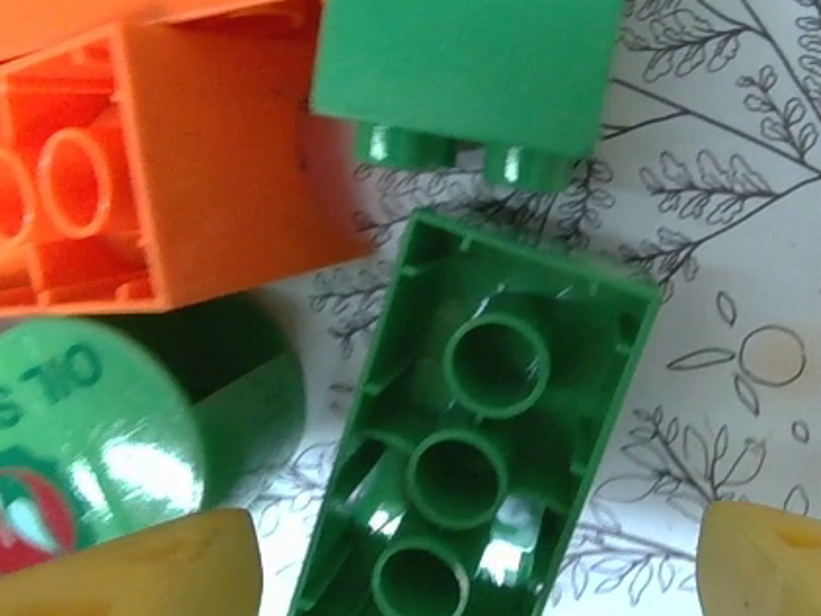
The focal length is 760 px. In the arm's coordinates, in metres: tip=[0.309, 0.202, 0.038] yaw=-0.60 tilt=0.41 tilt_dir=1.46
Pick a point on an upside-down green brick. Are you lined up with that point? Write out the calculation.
Upside-down green brick: at (465, 486)
Spot straight below the gripper: (485, 525)
Gap right in the picture ≈ -0.004 m
Gap up in the picture ≈ 0.004 m
Picture right, in the arm's axes = (cos(yaw), sin(yaw)) = (cos(-0.60), sin(-0.60)) = (0.825, -0.565)
Picture up, in the arm's axes = (-sin(yaw), cos(yaw)) = (0.565, 0.825)
Move = gap right * picture right + gap up * picture up = -0.004 * (0.825, -0.565) + 0.004 * (0.565, 0.825) = (-0.001, 0.006) m
New position = tip + move = (0.309, 0.202) + (-0.001, 0.006) = (0.308, 0.208) m
Distance to move = sqrt((-0.001)^2 + 0.006^2) = 0.006 m
Lined up (within 0.02 m)? 0.006 < 0.02, so yes
